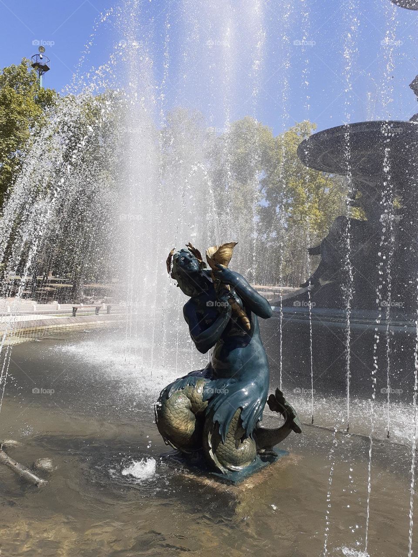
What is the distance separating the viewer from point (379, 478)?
3.68 meters

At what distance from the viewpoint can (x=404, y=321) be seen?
7430 millimetres

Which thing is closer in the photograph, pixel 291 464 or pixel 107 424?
pixel 291 464

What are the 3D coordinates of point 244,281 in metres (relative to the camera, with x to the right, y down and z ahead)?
(0.30, 0.02, 3.47)

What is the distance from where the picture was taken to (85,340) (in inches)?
445

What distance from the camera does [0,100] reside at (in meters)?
17.5

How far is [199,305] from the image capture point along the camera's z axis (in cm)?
359

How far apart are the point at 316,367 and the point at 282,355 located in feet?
2.32

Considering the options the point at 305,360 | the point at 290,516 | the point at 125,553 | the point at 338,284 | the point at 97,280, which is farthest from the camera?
the point at 97,280

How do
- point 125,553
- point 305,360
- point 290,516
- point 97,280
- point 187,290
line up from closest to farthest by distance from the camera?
point 125,553 → point 290,516 → point 187,290 → point 305,360 → point 97,280

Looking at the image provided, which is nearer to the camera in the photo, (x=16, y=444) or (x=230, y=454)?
(x=230, y=454)

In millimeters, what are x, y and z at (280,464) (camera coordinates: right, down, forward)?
(659, 1720, 3816)

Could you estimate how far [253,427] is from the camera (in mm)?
3473

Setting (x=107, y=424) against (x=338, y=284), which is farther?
(x=338, y=284)

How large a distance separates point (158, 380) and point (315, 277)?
4537 millimetres

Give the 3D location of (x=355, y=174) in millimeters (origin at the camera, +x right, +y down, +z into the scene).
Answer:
(3448, -2461, 9727)

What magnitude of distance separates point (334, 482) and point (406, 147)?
7.49m

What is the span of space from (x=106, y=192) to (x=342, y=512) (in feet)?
72.8

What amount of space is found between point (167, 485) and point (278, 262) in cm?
2851

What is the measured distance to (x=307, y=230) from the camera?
2758 cm

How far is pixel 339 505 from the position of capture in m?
3.10

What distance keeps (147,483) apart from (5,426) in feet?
7.37

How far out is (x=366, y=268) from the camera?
9062mm
